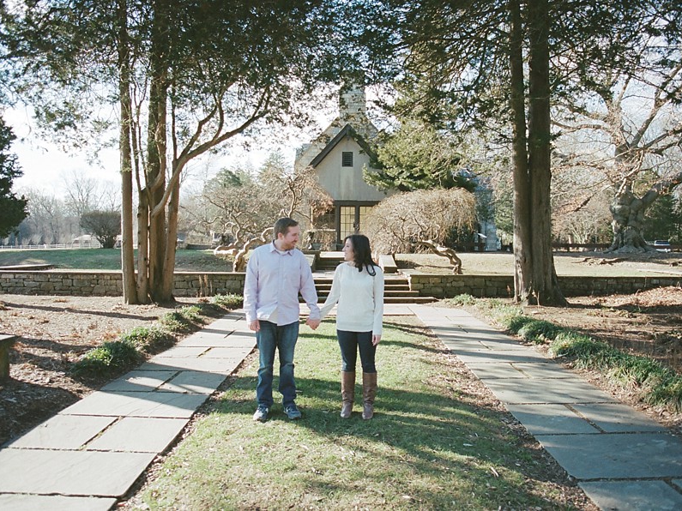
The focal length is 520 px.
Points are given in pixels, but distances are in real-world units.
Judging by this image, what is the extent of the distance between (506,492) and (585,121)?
20514 millimetres

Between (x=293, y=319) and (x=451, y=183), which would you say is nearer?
(x=293, y=319)

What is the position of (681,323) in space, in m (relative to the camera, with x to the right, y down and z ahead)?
(5.92, 1.19, 8.82)

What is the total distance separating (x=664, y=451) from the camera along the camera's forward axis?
12.0ft

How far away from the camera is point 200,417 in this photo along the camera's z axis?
444cm

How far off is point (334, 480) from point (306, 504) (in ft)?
1.02

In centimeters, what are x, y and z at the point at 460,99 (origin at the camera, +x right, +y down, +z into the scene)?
(213, -280, 918)

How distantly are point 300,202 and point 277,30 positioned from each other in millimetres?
14501

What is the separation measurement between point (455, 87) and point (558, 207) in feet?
50.2

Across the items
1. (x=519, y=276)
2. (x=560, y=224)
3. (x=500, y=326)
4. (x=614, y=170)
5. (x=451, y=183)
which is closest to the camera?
(x=500, y=326)

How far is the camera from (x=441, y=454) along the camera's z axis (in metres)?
3.52

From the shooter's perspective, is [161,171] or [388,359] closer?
[388,359]

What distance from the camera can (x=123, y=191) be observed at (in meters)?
10.5

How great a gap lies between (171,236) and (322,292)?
14.6ft

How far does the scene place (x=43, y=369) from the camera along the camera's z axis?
18.0 ft

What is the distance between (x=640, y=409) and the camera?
15.2 feet

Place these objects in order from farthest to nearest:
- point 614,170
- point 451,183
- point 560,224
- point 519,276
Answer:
point 560,224 > point 451,183 > point 614,170 > point 519,276

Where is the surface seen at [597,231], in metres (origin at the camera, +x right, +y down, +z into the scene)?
(21.42, -1.97, 42.55)

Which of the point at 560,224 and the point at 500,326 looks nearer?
the point at 500,326

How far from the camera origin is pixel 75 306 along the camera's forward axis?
1084 centimetres

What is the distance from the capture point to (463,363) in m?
6.50

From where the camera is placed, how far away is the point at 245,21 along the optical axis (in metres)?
8.00

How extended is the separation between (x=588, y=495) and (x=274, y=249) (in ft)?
9.33
